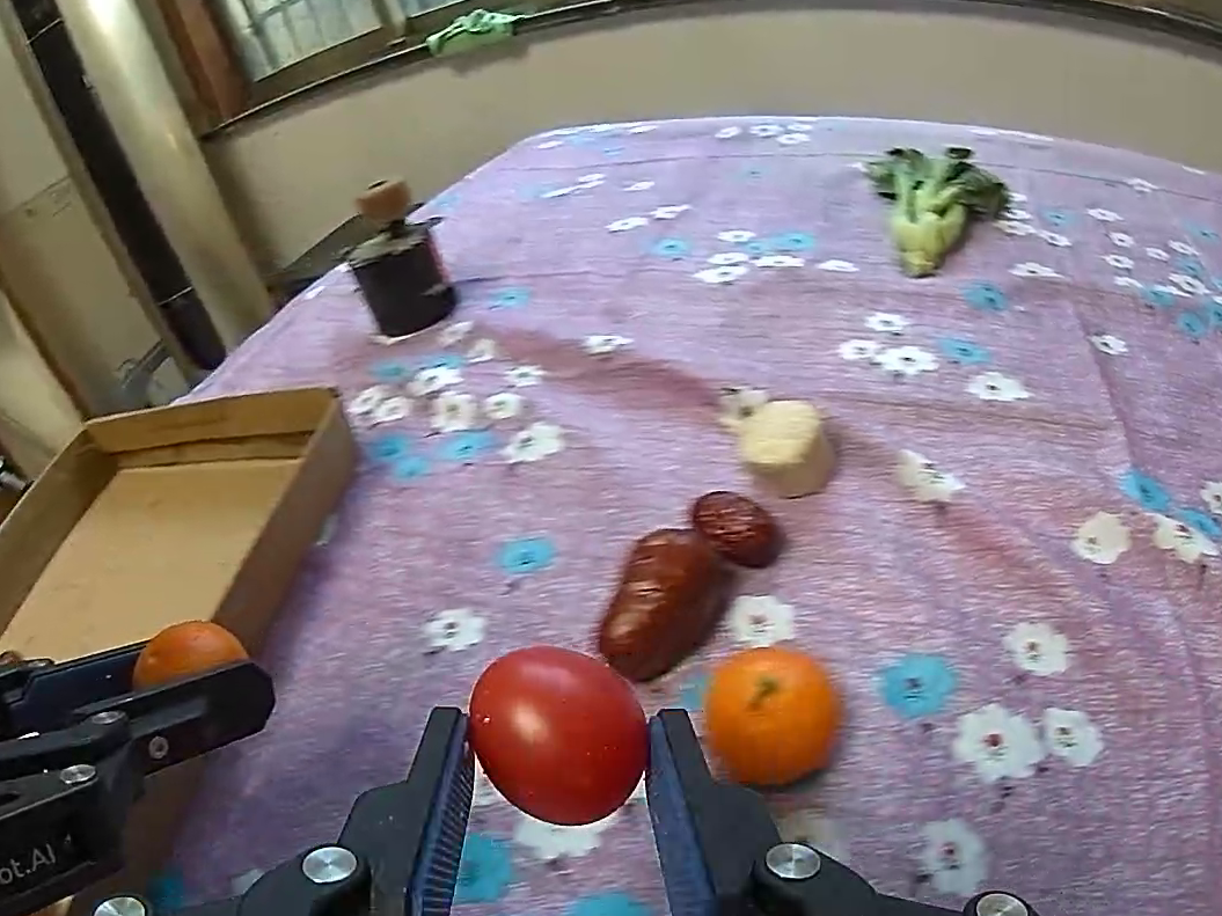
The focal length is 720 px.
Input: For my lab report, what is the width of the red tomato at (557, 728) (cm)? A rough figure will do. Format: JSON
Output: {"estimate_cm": 3}
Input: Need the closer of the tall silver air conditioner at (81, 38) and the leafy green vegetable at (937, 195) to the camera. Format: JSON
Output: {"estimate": "leafy green vegetable"}
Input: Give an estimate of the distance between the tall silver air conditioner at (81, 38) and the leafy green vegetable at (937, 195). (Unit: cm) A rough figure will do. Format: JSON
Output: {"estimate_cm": 195}
